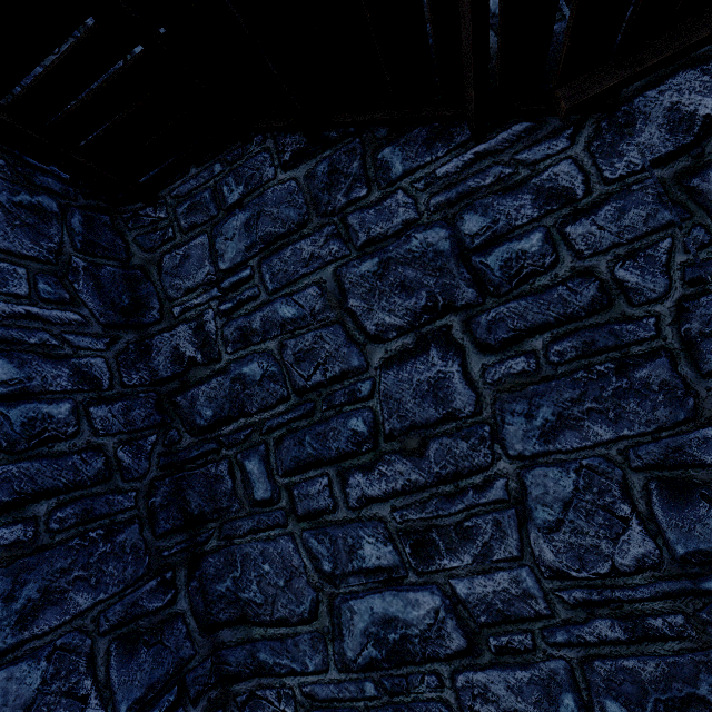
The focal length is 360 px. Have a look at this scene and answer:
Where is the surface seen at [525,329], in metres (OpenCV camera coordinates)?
(1.29, -0.20, 2.71)

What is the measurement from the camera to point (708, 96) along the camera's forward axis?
7.91ft

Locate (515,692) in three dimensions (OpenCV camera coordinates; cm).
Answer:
(116, 245, 260)

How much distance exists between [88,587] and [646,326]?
450 centimetres

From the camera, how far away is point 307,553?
3.20 metres

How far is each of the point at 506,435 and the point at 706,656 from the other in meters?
1.75

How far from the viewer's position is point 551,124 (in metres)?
2.73

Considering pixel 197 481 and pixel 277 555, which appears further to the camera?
pixel 197 481

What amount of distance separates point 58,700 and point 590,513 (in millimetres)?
3792

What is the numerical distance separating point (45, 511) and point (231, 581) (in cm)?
171

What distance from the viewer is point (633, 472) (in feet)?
7.98

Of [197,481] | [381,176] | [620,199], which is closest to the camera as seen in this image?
[620,199]

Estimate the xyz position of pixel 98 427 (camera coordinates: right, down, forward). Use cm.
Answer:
(-231, 64, 320)

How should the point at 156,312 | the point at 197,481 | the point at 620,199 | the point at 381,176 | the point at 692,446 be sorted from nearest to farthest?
the point at 692,446, the point at 620,199, the point at 381,176, the point at 197,481, the point at 156,312

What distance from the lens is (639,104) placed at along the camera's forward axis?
8.34ft

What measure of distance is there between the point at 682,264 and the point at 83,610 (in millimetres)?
4913

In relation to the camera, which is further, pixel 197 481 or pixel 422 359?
pixel 197 481

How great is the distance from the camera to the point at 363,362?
3.13m

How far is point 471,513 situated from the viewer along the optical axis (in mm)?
2764

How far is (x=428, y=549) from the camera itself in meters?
2.85

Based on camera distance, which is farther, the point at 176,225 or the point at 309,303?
the point at 176,225

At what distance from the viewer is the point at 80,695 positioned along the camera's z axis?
96.5 inches

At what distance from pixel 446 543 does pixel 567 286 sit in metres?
2.18
